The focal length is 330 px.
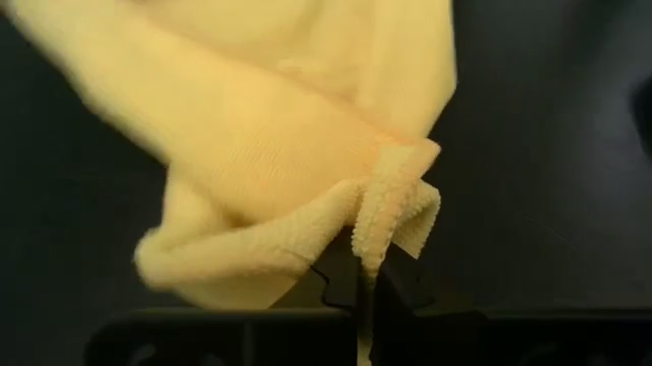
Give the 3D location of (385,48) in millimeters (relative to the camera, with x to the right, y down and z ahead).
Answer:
(26, -64, 153)

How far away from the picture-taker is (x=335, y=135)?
0.427 ft

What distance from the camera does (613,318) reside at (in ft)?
0.115

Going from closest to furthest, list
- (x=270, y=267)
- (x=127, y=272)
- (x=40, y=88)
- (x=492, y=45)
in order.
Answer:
1. (x=270, y=267)
2. (x=127, y=272)
3. (x=40, y=88)
4. (x=492, y=45)

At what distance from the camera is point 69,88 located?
15.2 cm

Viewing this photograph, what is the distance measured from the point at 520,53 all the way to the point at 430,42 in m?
0.064

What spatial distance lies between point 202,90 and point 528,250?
0.156 metres

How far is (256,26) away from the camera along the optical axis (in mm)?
160

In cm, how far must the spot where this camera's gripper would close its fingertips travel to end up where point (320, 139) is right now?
4.4

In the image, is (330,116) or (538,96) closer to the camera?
(330,116)

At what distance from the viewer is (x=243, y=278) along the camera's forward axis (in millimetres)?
114

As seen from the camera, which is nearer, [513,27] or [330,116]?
[330,116]

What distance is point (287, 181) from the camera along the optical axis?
12.5 cm

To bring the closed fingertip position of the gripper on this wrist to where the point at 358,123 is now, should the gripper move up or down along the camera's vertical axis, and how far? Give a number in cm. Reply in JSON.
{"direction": "up", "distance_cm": 4.4}

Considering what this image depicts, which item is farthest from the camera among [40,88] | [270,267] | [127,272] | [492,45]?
[492,45]

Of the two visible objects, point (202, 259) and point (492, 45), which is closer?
point (202, 259)

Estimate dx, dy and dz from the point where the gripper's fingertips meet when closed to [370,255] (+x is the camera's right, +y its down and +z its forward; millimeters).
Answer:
(0, -1, -26)

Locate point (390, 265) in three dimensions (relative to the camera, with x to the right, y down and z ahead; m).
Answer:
(0.014, 0.018, 0.076)

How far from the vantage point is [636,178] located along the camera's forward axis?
16.1cm

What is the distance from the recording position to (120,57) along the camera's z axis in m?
0.142

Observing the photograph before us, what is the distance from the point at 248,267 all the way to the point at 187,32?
11.4cm

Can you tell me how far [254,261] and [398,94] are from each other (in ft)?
0.311

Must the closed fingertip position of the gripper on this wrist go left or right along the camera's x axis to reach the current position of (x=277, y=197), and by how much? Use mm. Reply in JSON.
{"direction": "left", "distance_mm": 29}

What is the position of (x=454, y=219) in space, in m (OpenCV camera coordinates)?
(0.056, 0.015, 0.147)

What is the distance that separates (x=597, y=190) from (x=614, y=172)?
15 millimetres

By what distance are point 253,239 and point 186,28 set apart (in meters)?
0.111

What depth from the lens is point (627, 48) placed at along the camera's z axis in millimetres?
189
